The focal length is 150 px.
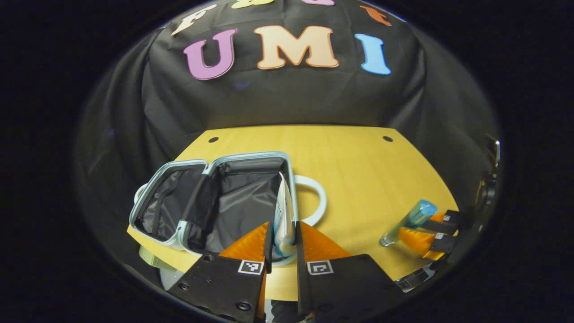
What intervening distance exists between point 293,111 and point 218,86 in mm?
389

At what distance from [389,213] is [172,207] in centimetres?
57.7

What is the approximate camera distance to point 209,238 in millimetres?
243

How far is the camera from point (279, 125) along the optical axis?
26.72 inches

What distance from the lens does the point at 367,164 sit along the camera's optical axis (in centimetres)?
41.0

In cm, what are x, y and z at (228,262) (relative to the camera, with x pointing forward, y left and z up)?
(6.1, 3.4, -6.5)

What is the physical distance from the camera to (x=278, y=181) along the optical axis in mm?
362

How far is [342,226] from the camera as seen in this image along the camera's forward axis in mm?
269

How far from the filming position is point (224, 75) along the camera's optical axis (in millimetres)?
480

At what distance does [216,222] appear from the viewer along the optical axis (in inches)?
10.92

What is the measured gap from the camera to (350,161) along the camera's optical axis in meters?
0.429

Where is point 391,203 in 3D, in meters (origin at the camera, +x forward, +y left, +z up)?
(0.288, -0.272, -0.115)

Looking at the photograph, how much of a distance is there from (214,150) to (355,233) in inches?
23.27

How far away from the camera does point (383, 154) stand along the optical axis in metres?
0.441

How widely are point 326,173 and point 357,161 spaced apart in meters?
0.124

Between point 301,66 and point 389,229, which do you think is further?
point 301,66

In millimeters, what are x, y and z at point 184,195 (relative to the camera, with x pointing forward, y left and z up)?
(324, 291, -98)

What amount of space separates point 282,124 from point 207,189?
1.633 feet

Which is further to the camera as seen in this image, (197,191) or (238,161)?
(238,161)

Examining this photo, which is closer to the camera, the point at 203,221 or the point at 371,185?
the point at 203,221

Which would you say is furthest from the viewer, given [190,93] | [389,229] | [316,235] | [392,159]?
[190,93]

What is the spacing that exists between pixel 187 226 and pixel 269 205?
0.637ft

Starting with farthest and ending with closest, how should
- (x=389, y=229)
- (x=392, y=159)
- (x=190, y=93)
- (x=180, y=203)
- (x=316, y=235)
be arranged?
1. (x=190, y=93)
2. (x=392, y=159)
3. (x=180, y=203)
4. (x=389, y=229)
5. (x=316, y=235)
